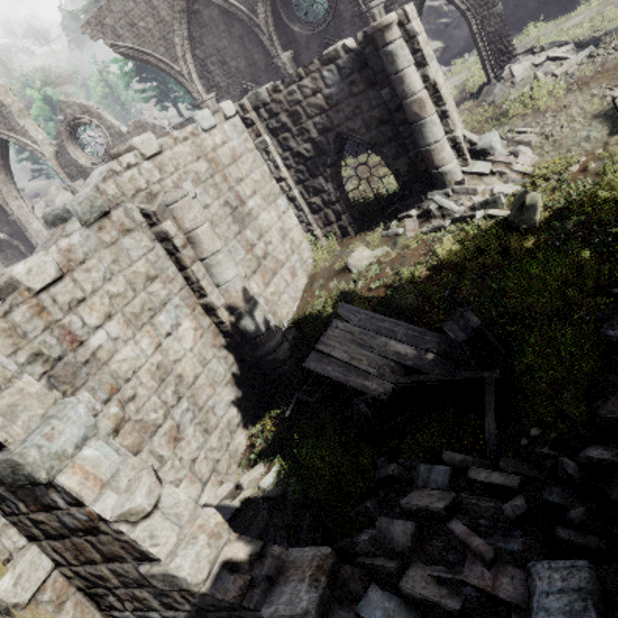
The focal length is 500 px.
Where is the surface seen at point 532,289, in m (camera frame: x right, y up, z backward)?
(3.84, 0.36, -8.23)

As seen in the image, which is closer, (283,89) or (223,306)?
(223,306)

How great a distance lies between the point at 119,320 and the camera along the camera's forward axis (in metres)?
8.50

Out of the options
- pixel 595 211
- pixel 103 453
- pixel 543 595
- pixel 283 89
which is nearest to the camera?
pixel 543 595

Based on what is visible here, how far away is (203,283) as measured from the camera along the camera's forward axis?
995cm

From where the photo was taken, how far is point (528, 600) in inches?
202

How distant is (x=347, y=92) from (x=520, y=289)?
6.68 metres

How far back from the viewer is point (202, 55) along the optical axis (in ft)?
64.4

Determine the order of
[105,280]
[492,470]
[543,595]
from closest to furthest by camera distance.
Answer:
1. [543,595]
2. [492,470]
3. [105,280]

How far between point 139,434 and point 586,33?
1887 cm

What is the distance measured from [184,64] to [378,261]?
13.3 meters

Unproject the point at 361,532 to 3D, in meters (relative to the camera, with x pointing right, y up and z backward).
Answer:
(0.75, -3.00, -7.10)

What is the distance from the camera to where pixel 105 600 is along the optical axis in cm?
701

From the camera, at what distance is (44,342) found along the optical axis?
291 inches

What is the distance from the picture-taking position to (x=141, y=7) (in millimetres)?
19098

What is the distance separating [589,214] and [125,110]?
6762 centimetres

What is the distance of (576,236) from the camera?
890cm

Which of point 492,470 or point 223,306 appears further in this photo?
point 223,306

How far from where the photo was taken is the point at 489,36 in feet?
50.6

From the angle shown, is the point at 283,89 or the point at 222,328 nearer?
the point at 222,328

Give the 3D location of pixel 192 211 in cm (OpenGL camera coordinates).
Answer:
(-220, 193, -971)

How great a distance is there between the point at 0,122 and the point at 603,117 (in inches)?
958

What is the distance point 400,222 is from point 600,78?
6.67m
